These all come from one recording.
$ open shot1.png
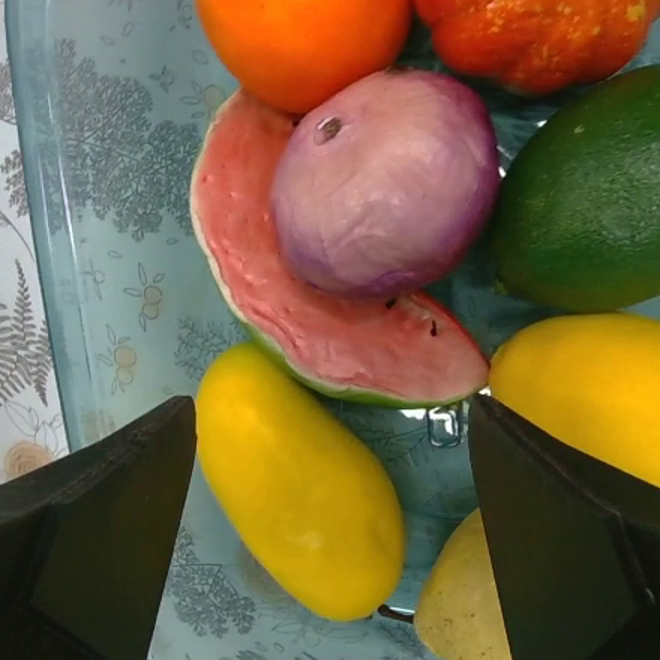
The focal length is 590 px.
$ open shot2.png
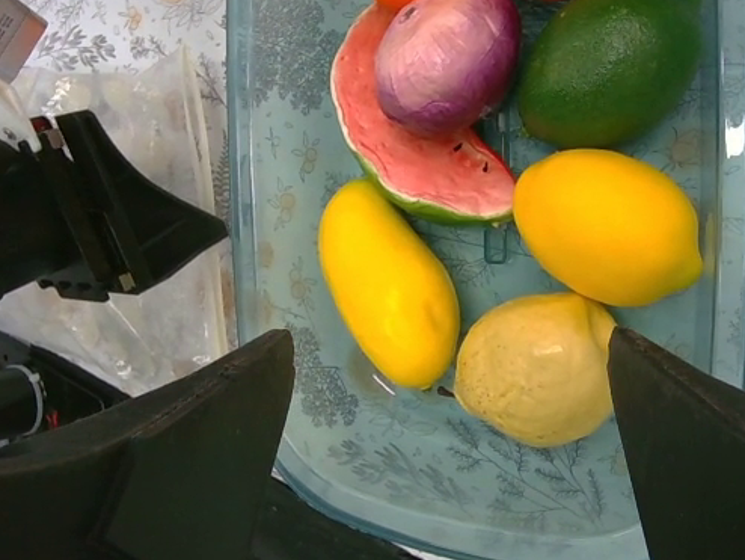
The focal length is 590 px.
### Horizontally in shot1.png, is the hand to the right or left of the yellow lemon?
left

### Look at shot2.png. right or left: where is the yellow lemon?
right

